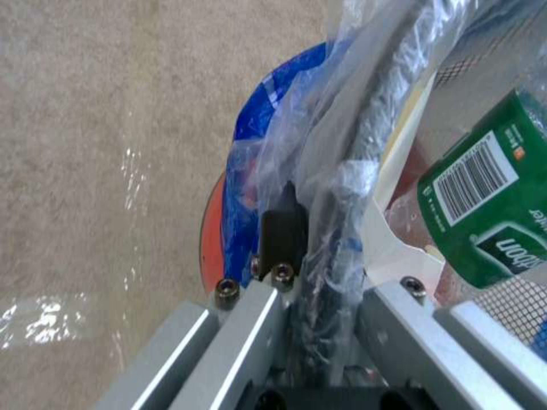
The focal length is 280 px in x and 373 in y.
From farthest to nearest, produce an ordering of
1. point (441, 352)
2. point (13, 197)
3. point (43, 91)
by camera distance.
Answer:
point (43, 91), point (13, 197), point (441, 352)

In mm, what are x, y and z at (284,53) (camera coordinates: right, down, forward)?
(29, -272, 679)

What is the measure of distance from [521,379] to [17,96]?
0.572 meters

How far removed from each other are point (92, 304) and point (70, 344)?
0.138ft

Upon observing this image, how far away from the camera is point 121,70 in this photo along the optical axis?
0.489 meters

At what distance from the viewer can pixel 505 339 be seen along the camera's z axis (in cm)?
6.9

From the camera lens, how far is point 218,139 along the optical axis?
0.531 metres

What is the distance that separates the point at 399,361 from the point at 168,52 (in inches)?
22.83

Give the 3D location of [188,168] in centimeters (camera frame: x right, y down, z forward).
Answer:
(-14.6, -4.5, 49.0)

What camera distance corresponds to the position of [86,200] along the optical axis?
0.408m

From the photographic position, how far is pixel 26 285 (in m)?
0.351

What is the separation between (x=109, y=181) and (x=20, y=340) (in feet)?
0.604

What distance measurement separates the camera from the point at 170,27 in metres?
0.560

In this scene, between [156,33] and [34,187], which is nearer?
[34,187]

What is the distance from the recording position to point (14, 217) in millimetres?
367

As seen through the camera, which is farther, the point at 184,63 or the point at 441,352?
the point at 184,63

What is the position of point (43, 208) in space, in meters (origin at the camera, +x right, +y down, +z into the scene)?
(-0.316, 0.006, 0.382)

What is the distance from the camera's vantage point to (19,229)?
0.364 m

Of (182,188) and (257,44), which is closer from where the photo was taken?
(182,188)

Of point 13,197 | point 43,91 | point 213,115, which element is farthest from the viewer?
point 213,115

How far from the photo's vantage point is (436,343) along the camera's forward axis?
0.068 metres

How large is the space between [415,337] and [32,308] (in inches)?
17.37

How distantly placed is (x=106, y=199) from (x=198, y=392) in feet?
1.413
